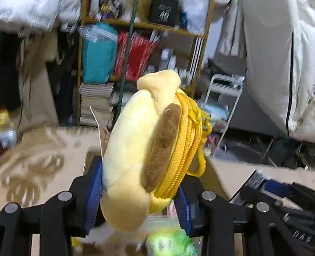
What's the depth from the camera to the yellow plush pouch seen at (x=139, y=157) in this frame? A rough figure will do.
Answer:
4 inches
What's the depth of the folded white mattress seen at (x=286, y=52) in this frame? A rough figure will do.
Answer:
24 inches
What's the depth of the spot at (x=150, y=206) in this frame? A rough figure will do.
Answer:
4 inches
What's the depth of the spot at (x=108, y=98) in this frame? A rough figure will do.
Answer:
41 inches
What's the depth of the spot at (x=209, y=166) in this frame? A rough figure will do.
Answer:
14 inches
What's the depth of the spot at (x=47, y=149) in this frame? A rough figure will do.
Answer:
18 inches
